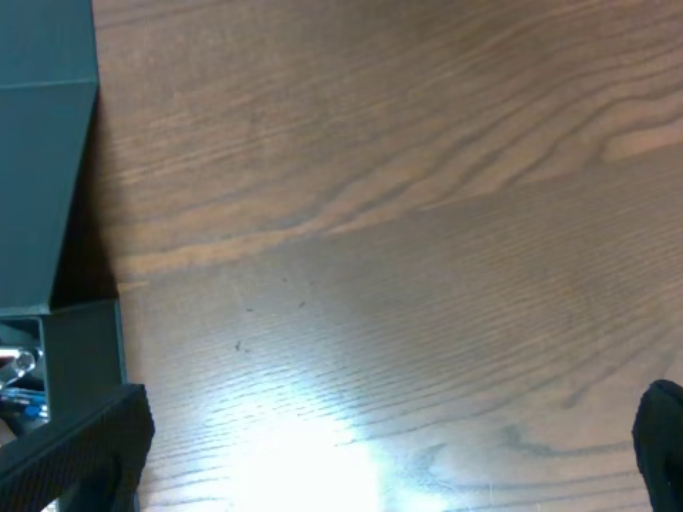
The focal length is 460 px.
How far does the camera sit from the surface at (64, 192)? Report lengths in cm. 31.7
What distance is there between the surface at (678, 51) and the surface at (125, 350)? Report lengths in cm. 48.4
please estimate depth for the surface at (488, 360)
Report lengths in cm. 35.3
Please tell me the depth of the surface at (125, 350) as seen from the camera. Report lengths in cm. 36.6
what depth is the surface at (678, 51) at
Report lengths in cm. 33.6
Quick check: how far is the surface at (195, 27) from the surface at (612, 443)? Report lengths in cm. 45.5
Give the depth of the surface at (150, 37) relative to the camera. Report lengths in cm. 35.6
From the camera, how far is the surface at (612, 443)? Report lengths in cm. 35.0
